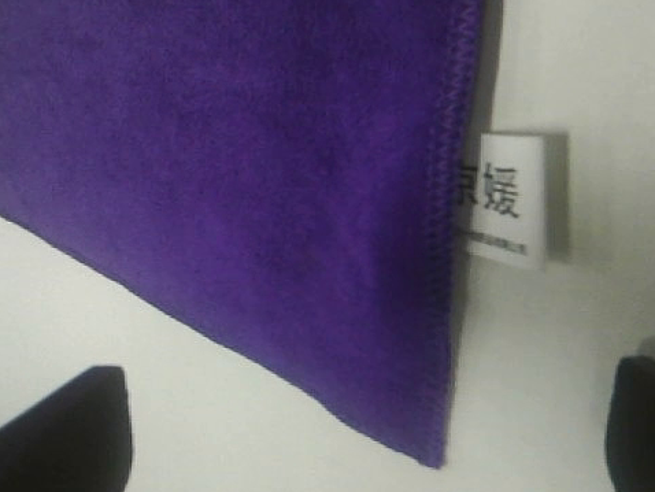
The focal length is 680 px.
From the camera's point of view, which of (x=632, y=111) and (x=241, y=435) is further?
(x=241, y=435)

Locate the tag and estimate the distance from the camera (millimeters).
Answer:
[504, 196], 124 millimeters

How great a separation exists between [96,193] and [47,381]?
126 millimetres

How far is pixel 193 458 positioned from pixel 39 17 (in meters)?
0.158

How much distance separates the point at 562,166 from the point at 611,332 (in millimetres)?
31

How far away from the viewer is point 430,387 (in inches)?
6.03

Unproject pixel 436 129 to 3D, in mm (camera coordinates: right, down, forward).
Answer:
(21, -23, 134)

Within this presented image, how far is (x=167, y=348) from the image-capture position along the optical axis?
24.0 centimetres

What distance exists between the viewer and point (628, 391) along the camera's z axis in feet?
0.369

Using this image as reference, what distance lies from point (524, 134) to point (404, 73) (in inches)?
1.15

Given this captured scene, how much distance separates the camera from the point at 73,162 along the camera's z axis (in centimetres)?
24.4

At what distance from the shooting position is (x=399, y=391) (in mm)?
161

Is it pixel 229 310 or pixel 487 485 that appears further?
pixel 229 310

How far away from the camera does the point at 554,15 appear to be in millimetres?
112

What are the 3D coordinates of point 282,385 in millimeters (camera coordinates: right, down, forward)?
(-13, 40, 198)

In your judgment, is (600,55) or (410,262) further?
(410,262)

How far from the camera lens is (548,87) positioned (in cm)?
11.6

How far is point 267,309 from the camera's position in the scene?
19.1cm
